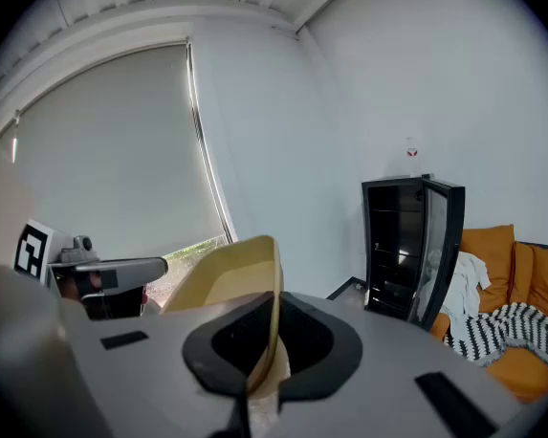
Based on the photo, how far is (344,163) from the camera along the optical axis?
44.15 inches

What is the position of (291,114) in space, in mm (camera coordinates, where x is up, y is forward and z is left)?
(743, 898, -116)

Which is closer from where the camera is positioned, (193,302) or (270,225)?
(193,302)

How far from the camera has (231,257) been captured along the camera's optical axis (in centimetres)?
19.4

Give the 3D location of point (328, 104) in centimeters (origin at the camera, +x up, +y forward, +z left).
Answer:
(101.2, 103.9, -46.7)

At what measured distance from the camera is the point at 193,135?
77.7 centimetres

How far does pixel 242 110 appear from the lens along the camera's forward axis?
74.8 centimetres

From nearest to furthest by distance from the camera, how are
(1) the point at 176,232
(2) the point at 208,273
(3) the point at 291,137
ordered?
1. (2) the point at 208,273
2. (1) the point at 176,232
3. (3) the point at 291,137

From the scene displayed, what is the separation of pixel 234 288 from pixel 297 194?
0.85 m

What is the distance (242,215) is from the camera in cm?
78.7

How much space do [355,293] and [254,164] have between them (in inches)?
57.53

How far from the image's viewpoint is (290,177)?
0.92 metres

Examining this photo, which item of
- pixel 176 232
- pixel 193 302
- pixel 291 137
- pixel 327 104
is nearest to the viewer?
pixel 193 302

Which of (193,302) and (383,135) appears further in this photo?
(383,135)

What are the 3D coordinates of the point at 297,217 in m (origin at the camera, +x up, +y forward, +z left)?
(0.010, 0.958, -0.160)

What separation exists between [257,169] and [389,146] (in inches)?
37.24

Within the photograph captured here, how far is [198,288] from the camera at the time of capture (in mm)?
161

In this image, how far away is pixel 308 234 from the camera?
100.8 centimetres

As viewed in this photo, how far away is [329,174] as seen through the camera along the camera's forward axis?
107.8 cm

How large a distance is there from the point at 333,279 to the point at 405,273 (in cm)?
61.4

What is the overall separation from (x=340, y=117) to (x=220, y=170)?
3.511 feet

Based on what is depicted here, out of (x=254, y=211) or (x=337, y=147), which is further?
(x=337, y=147)

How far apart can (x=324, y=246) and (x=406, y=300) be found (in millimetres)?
824
